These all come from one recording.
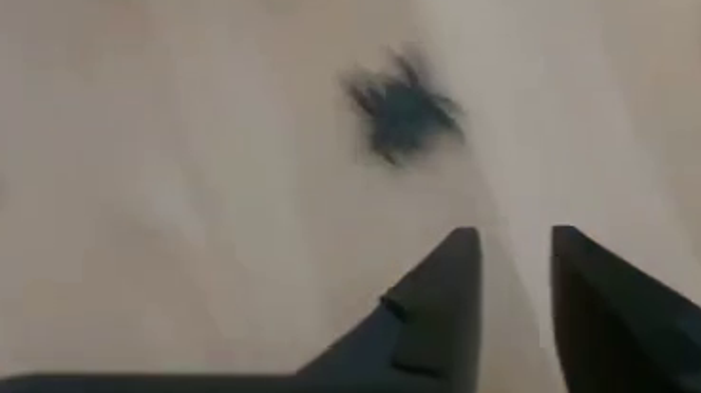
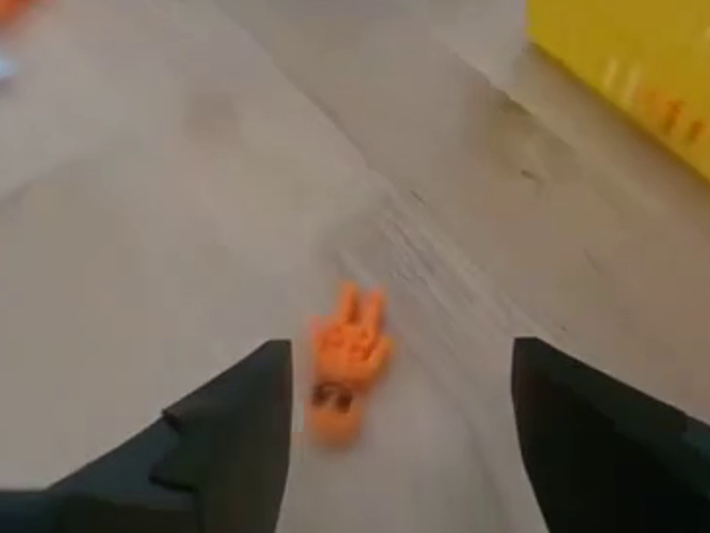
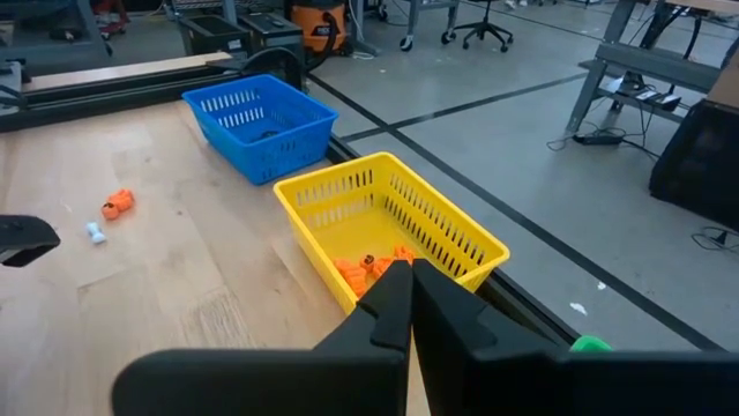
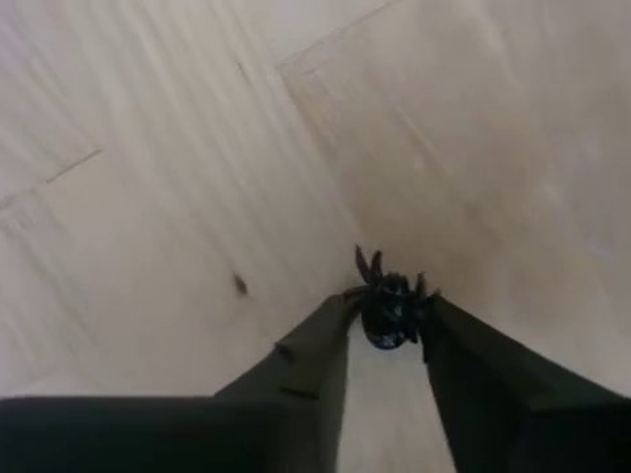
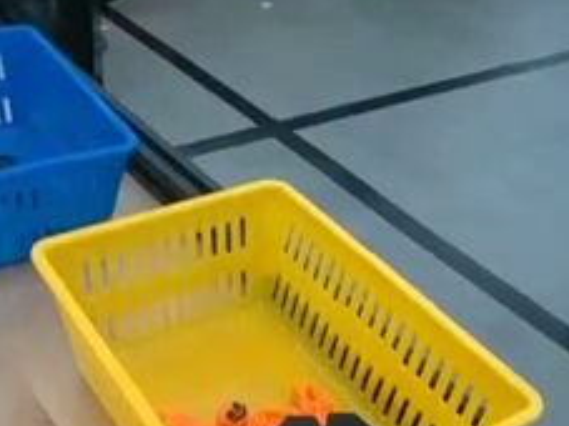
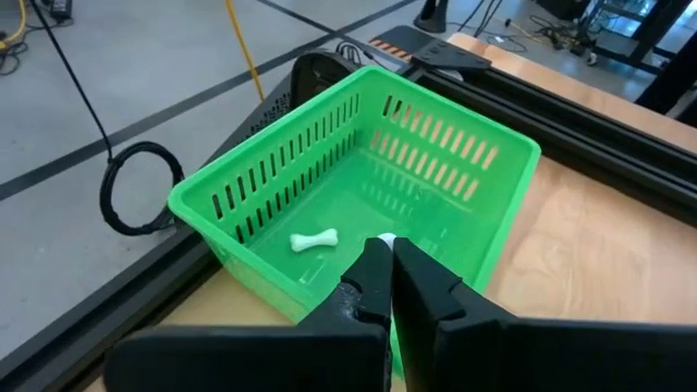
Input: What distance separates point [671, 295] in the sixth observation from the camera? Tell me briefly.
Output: Its depth is about 8.0 inches.
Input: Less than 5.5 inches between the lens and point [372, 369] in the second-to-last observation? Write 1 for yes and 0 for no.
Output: 0
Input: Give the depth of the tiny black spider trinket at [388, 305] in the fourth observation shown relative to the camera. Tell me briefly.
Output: Somewhere near 3.8 inches.
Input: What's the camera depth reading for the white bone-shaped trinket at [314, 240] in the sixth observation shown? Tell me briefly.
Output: 7.3 inches, roughly.
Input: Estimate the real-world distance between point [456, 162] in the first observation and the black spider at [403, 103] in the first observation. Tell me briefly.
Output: Best guess: 0.9 inches.
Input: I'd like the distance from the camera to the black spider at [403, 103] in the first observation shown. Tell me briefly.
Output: I'd say 6.6 inches.
